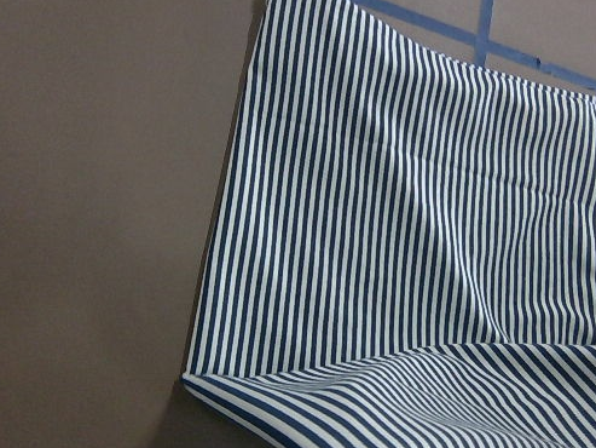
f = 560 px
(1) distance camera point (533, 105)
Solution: around 39.8 centimeters
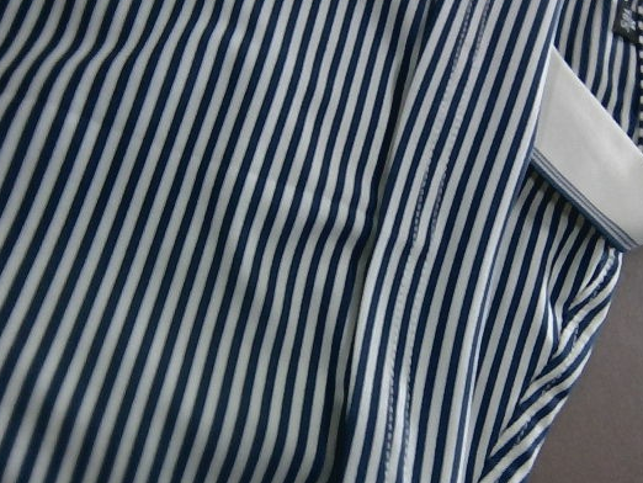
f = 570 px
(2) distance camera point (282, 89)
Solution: around 18.8 centimeters
